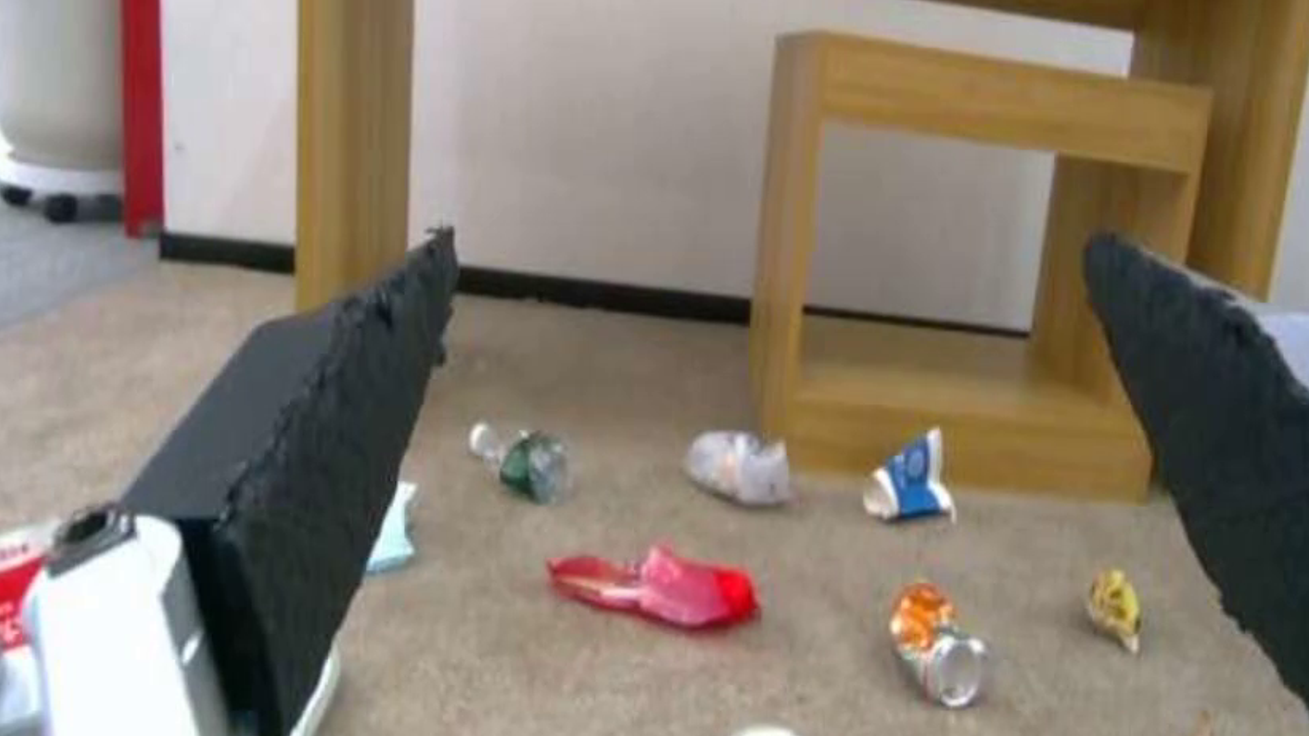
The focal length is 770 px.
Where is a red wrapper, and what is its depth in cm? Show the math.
Position in the image: (680, 593)
Edge pixels: (563, 559), (757, 607)
Apparent size = √((757 − 563)² + (607 − 559)²) = 200 px
Real size ≈ 20.7 cm
Distance = focal length × real size / apparent size = 770 × 20.7 / 200 = 79.7 cm
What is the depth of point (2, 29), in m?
1.66
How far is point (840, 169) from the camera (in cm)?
167.4
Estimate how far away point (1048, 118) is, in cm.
107.3
